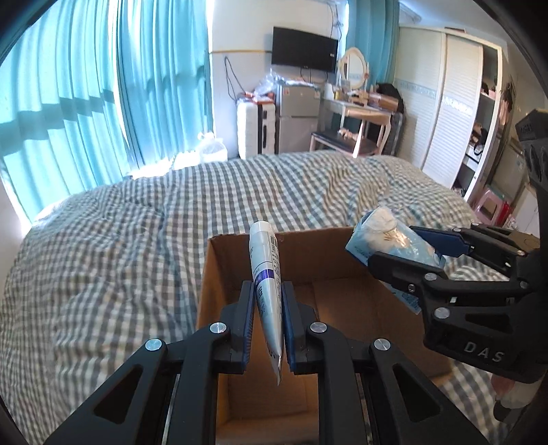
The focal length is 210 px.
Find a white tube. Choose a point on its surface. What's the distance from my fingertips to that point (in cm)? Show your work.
Where the fingertips would meet: at (265, 290), depth ≈ 13.1 cm
White tube: at (263, 244), depth ≈ 13.3 cm
Forward = object depth - fingertip depth = 13.3 - 13.1 = 0.2 cm
Right of the fingertips ≈ -0.1 cm
Down from the fingertips ≈ -2.9 cm
Total distance = √(forward² + right² + down²) = √(0.2² + (-0.1)² + (-2.9)²) = 2.9 cm
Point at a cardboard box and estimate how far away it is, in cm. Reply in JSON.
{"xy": [256, 411], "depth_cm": 17.3}
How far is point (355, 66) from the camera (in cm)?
165.3
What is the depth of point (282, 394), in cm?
18.8
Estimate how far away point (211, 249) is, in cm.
21.0
